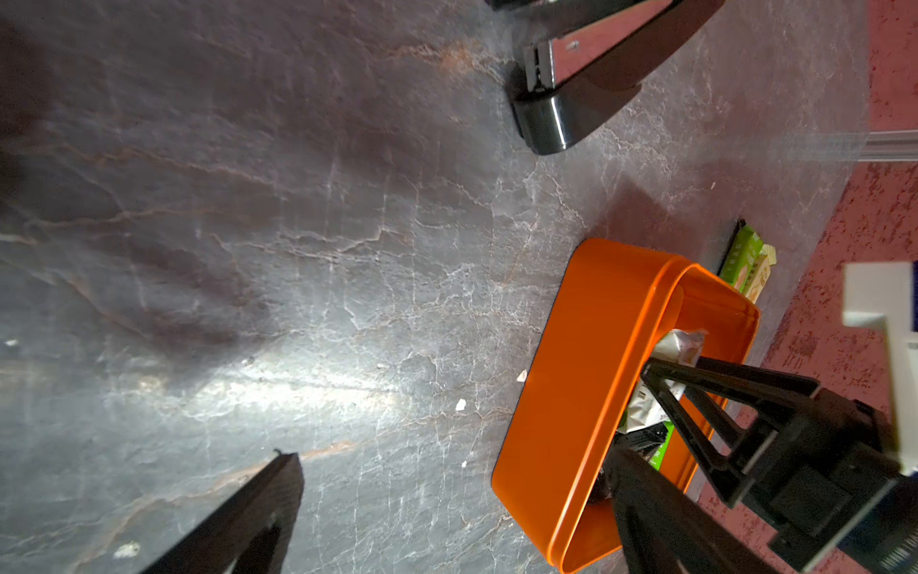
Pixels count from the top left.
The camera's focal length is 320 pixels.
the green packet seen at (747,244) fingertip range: 39.2 centimetres
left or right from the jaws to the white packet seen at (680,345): right
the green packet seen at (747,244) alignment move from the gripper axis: 30.0 centimetres right, 2.6 centimetres down
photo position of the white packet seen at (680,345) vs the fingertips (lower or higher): higher
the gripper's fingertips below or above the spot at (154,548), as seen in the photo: above
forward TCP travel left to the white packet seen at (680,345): 11.5 centimetres
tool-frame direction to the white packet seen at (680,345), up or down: down
